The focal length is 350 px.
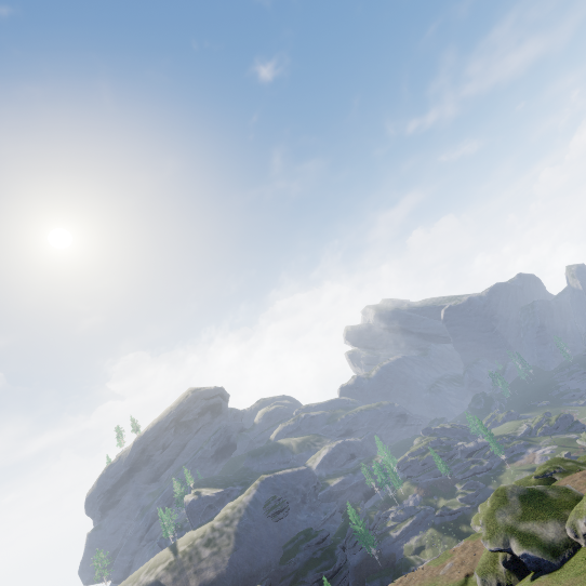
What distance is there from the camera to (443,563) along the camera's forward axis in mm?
44107

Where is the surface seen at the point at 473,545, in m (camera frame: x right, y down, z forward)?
(22.39, 31.26, 44.54)

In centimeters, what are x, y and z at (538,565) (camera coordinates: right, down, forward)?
(1941, 2143, 2835)

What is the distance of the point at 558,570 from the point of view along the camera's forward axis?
2649 centimetres

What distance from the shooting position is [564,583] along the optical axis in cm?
2573

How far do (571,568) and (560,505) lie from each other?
562 centimetres

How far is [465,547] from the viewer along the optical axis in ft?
147

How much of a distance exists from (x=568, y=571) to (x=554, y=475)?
28.4 m

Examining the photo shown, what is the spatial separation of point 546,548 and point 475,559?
16.9 metres

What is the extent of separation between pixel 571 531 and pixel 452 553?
2212cm

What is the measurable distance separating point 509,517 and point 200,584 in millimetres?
78852

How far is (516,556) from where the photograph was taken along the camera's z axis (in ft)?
98.0

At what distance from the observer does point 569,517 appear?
1140 inches

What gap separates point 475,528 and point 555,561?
27929 mm

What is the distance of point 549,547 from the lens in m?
28.6

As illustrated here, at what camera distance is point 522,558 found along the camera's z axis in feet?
95.7

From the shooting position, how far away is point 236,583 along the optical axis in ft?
267

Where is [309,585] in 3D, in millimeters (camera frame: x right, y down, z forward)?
(3660, 66481, 81412)
